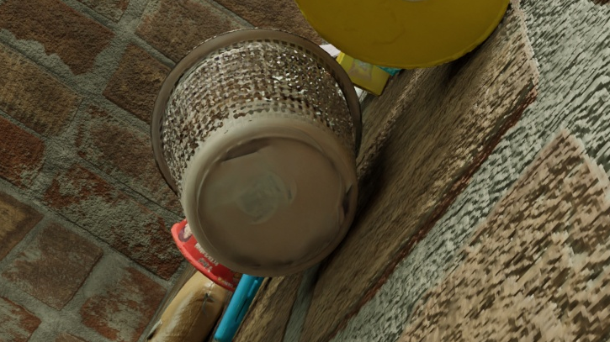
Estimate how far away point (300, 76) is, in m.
1.207
